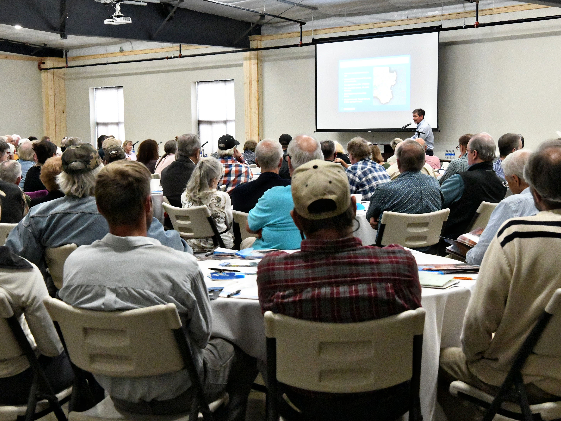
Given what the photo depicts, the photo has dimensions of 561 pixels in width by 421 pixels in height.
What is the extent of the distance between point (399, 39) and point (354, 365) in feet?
35.0

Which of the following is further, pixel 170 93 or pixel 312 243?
pixel 170 93

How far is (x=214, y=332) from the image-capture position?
236 centimetres

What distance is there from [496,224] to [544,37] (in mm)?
8405

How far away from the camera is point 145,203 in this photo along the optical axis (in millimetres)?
2086

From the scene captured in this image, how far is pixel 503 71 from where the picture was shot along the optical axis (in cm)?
1085

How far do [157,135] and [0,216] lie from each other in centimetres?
1407

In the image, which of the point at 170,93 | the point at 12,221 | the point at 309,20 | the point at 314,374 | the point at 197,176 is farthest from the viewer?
the point at 170,93

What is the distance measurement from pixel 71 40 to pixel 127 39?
17.6 ft

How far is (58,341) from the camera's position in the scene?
216 centimetres

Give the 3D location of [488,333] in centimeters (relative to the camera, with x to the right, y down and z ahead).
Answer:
(66, 39, 203)

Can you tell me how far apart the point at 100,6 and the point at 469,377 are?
10580mm

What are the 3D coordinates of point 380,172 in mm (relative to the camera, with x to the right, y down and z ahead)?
(870, -332, 5578)

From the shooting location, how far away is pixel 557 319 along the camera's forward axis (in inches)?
73.7

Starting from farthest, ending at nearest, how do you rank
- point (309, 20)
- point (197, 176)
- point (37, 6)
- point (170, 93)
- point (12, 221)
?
1. point (170, 93)
2. point (309, 20)
3. point (37, 6)
4. point (197, 176)
5. point (12, 221)

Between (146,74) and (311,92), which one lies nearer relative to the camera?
(311,92)

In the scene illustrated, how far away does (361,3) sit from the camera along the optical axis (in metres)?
11.9

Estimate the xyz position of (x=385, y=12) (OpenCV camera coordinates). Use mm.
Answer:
(2000, -3749, 12227)

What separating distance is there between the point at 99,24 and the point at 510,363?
10.7 metres

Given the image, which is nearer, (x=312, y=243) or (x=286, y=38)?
(x=312, y=243)

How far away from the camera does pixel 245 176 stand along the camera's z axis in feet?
20.3

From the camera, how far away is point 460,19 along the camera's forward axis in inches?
444

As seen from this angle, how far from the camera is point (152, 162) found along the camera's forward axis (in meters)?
6.98
